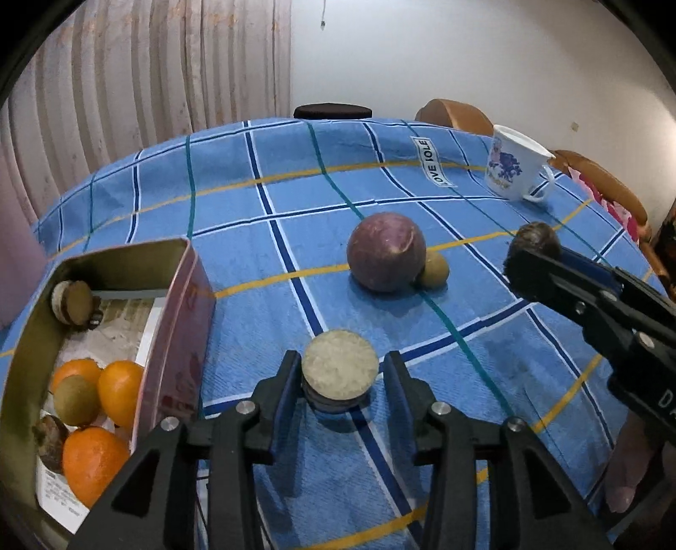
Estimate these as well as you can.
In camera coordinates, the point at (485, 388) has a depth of 125mm.
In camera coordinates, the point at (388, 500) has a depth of 87mm.
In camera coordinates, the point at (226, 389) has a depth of 120mm.
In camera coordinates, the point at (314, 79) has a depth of 1795mm.
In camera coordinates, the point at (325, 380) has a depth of 101mm.
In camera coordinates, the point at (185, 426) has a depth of 64mm.
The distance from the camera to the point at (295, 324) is 149mm.
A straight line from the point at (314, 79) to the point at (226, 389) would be 2616mm long.
